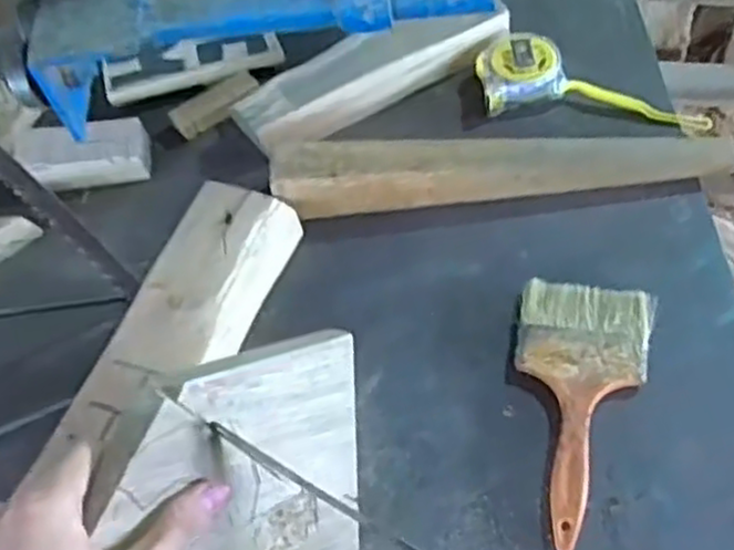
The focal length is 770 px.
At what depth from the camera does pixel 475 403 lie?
52.2cm

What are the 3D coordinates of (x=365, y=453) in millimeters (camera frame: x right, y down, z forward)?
(0, 119, 509)

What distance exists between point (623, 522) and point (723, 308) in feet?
0.577

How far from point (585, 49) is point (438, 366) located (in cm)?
31.9

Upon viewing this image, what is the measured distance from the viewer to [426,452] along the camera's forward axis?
0.509 metres

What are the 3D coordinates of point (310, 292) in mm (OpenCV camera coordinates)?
(-39, 14, 581)

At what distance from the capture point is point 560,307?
53.8 centimetres

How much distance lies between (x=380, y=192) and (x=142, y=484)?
305 millimetres

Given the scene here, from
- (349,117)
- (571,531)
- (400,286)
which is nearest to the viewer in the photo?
(571,531)

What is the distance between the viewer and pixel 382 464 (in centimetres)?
50.6

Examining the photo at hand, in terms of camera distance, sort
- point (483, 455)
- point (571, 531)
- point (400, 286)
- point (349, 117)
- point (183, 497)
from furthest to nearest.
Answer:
point (349, 117), point (400, 286), point (483, 455), point (571, 531), point (183, 497)

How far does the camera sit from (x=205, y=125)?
68.9cm

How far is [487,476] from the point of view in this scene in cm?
49.3

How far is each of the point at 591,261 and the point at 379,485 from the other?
0.230 metres

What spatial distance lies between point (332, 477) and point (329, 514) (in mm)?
21

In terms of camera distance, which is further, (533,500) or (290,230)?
(290,230)

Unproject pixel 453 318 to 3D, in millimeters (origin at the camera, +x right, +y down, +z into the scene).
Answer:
(64, 32, 557)

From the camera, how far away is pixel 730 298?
52.8 cm

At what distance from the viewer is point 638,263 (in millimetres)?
558

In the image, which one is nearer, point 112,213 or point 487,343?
point 487,343

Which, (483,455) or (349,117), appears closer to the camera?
(483,455)

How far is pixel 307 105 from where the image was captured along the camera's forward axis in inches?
25.29

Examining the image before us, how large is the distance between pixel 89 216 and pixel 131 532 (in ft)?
1.153
